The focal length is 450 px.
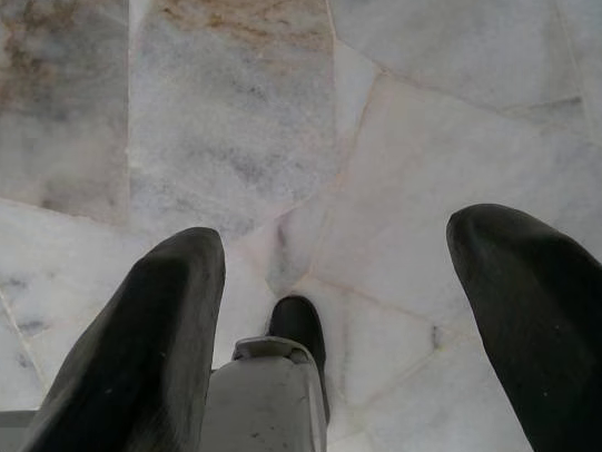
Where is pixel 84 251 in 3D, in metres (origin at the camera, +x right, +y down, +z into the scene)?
(-0.329, 0.038, 0.667)

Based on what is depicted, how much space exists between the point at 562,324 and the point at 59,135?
75.4 cm

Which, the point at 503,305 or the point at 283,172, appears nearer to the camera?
the point at 503,305

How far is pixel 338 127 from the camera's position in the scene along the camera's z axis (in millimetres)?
652

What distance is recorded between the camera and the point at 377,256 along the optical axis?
64.2 centimetres

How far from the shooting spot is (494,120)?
25.29 inches

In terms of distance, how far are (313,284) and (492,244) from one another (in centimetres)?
56.6

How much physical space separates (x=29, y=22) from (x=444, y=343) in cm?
79.8

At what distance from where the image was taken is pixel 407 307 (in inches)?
25.06

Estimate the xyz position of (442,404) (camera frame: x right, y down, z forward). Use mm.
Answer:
(194, 246, 629)

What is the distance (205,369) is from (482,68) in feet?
2.22

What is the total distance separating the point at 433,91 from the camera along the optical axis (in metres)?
0.65

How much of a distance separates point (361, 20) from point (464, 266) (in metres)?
0.64

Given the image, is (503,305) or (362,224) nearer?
(503,305)

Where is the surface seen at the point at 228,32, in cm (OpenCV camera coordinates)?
(-10.9, -29.1, 66.8)

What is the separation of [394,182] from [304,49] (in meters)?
0.23

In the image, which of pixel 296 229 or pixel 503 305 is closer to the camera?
pixel 503 305

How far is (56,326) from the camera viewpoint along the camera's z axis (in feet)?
2.18

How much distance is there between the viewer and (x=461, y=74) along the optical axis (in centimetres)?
64.7

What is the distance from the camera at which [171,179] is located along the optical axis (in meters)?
0.66

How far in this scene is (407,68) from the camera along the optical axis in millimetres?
650
